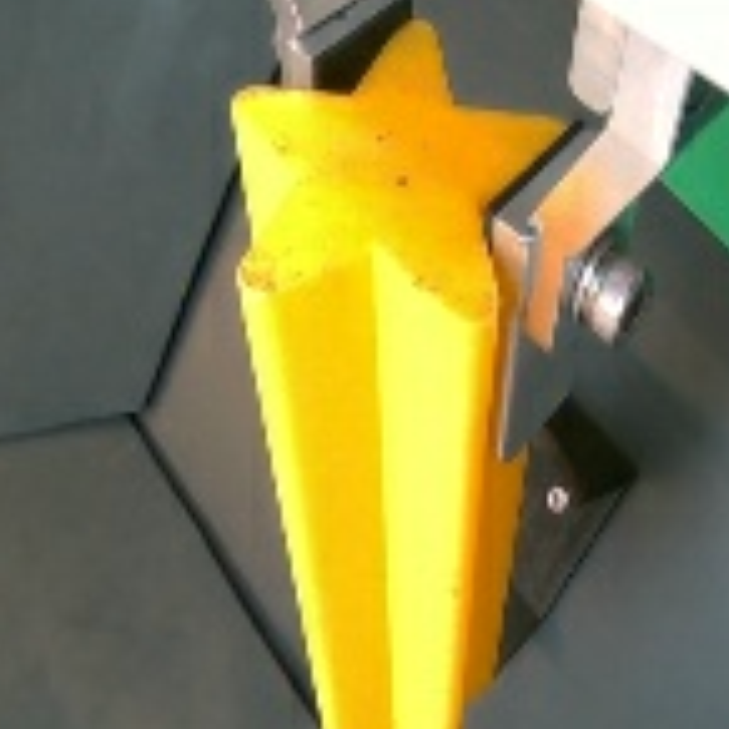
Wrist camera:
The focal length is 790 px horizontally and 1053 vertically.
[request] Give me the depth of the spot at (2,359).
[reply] 566 mm.
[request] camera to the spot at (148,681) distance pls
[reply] 503 mm.
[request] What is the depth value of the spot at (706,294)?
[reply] 360 mm.
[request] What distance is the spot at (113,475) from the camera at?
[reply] 573 mm.
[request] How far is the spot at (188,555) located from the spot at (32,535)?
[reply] 113 mm.
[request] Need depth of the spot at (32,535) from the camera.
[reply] 555 mm.
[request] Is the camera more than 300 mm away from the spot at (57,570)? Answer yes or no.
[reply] Yes.
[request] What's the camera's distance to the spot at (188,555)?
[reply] 540 mm.
